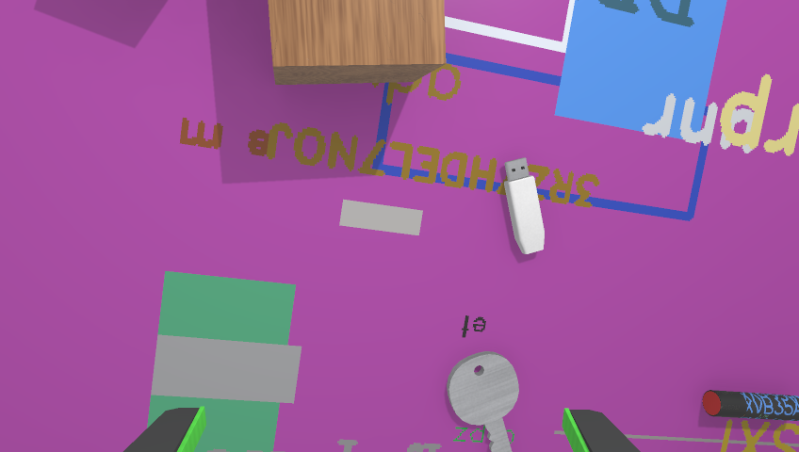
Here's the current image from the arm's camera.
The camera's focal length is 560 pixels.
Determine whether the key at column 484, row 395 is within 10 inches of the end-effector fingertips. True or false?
true
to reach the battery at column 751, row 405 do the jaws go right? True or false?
true
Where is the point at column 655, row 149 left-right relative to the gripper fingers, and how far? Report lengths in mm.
104 millimeters right
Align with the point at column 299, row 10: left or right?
left
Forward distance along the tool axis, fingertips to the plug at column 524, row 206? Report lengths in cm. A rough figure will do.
10 centimeters
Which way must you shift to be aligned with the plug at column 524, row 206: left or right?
right
